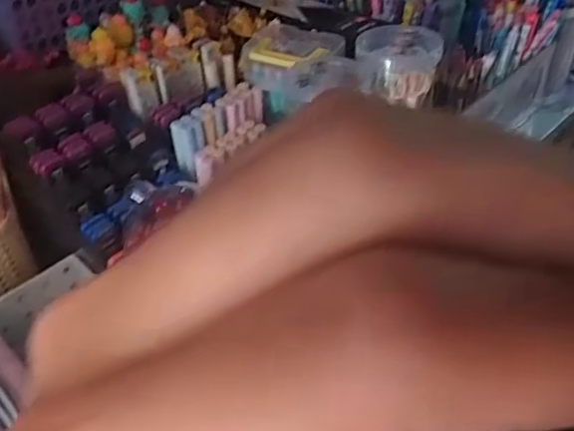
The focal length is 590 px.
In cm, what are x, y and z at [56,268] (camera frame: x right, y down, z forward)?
(-18.2, 4.2, 46.2)

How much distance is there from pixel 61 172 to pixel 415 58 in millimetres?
277

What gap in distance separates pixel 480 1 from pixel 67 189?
424mm

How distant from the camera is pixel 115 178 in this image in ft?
1.501

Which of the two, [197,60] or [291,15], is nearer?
[197,60]

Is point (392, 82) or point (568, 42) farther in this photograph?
point (568, 42)

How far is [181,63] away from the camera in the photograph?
0.502m

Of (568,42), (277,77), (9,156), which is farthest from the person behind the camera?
(568,42)

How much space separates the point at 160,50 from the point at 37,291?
0.228 metres

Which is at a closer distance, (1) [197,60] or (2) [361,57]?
(2) [361,57]

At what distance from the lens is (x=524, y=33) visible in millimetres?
573

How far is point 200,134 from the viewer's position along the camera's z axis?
0.475 meters

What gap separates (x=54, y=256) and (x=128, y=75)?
0.176 metres

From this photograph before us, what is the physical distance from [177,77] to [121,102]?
5.4 centimetres

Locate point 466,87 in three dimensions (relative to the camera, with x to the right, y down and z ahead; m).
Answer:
(0.167, -0.119, 0.543)

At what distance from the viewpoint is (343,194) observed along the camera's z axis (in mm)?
81

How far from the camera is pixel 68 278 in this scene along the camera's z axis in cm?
46.6

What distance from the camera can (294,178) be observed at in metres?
0.084

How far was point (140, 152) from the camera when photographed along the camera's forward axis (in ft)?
1.576

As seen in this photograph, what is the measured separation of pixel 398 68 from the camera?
0.443 metres

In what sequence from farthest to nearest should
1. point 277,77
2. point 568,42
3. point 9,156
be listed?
point 568,42 > point 277,77 > point 9,156

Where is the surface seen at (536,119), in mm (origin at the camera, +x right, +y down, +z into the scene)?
(309, -119, 724)

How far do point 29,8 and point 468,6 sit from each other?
409mm
